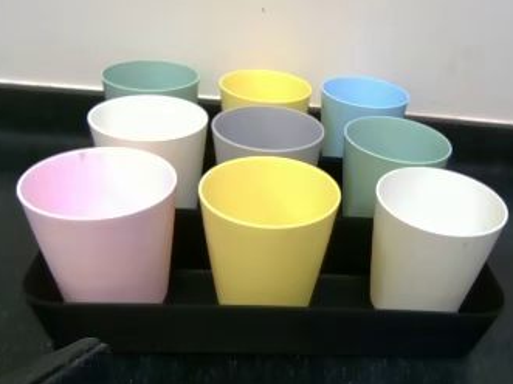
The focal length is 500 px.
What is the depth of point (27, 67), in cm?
46.2
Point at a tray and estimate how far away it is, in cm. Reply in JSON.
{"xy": [183, 325], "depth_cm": 27.0}
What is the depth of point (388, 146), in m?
0.40
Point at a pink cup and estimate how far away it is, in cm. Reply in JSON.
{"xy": [96, 192], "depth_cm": 29.0}
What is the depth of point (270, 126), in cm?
38.1
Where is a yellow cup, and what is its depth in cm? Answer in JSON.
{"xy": [268, 195], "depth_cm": 31.3}
